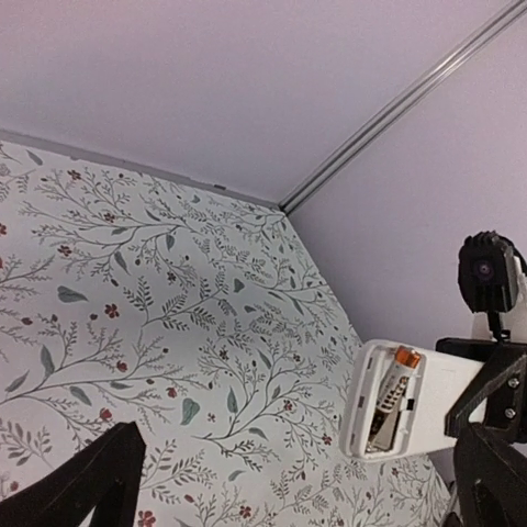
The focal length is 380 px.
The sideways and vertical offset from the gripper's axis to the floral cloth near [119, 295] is 7 in to the left and 4 in down.
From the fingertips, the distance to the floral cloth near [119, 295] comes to 13 in.
